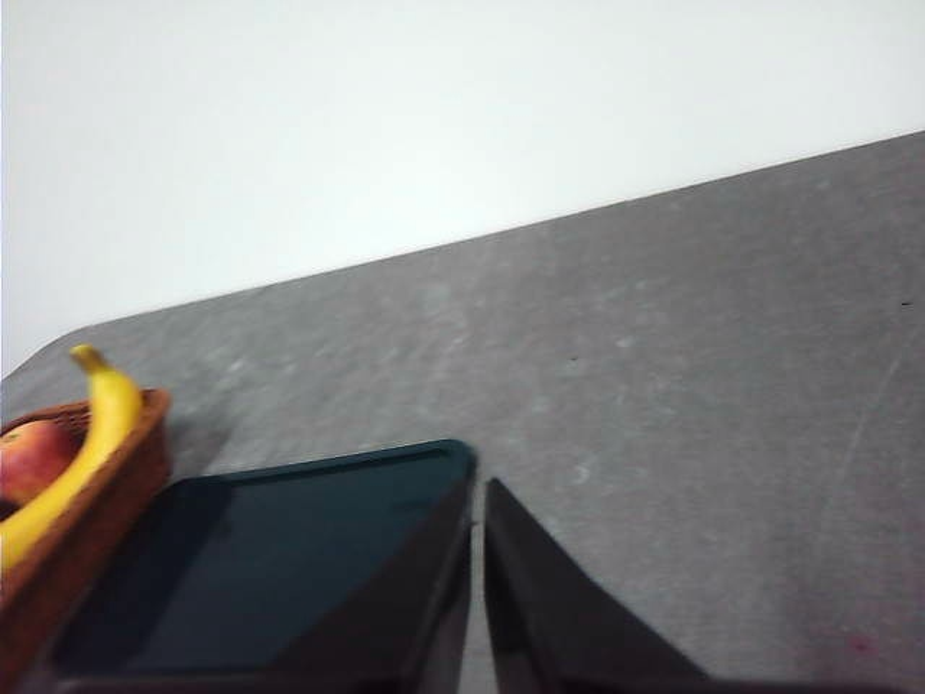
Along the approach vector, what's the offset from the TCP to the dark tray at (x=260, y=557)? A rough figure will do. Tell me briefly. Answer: Roughly 10 inches ahead of the tips.
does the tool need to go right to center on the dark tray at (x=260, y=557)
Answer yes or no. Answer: No.
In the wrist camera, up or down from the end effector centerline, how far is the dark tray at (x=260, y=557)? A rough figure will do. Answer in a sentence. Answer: Go 8 inches down.
